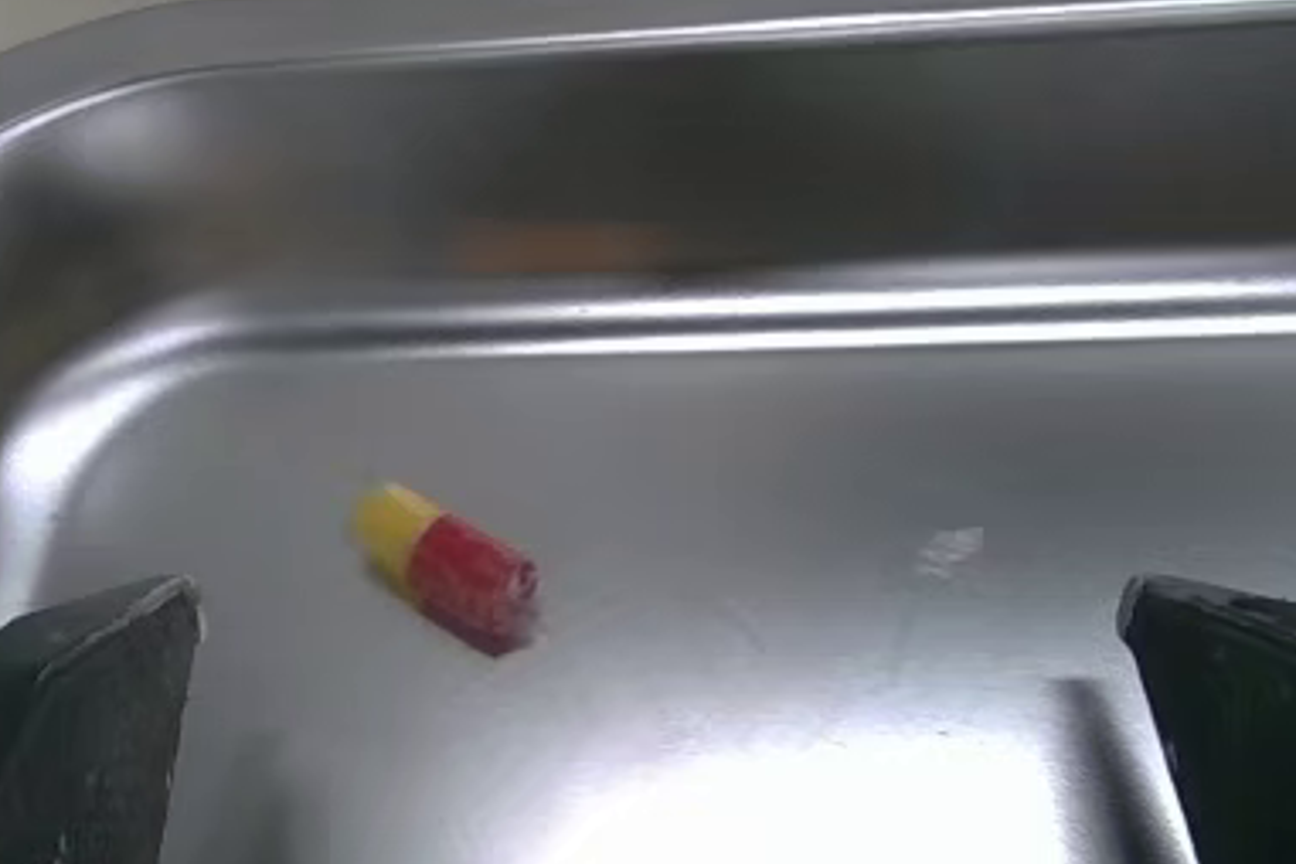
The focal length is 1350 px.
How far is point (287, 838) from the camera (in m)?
0.12
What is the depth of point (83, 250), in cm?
13.9
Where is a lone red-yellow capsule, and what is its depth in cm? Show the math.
Location: (447, 566)
Endpoints: (354, 516), (533, 620)
Apparent span = √((533 − 354)² + (620 − 516)²) = 207 px
True span ≈ 1.9 cm
Distance from the camera = focal length × true span / apparent span = 1350 × 1.9 / 207 = 12.4 cm
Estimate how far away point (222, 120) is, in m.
0.14
